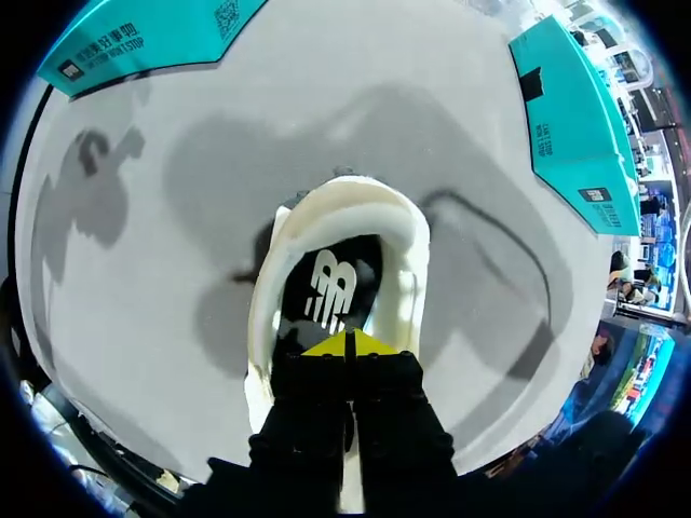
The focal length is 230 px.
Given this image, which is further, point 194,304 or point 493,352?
point 493,352

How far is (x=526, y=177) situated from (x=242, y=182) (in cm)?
32.4

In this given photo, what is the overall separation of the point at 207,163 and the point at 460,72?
0.976 feet

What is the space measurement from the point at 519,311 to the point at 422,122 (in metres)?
0.260

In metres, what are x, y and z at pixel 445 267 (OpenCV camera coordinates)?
(0.089, 0.018, 0.203)

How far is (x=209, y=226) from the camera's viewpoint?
0.159 meters

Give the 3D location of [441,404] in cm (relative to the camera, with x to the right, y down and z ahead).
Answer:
(11.1, 19.1, 21.7)

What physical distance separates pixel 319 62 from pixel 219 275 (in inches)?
8.48

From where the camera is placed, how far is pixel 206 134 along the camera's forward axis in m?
0.151

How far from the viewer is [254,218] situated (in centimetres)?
16.6

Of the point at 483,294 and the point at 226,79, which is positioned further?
the point at 483,294

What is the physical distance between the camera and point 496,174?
21.2 cm

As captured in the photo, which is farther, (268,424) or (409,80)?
(409,80)

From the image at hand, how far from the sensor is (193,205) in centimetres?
15.4

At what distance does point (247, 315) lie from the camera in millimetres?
169

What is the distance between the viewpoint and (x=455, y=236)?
0.203 meters

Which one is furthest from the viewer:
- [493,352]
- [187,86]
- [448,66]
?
[493,352]

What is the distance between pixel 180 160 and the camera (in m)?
0.148

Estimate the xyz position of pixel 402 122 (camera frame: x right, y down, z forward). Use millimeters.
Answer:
(48, -116, 186)

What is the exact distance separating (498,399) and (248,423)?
35.2cm

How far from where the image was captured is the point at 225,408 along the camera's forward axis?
0.545 ft

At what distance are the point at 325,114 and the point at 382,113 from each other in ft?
0.171

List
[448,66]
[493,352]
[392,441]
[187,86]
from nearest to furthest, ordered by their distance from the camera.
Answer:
[392,441], [187,86], [448,66], [493,352]
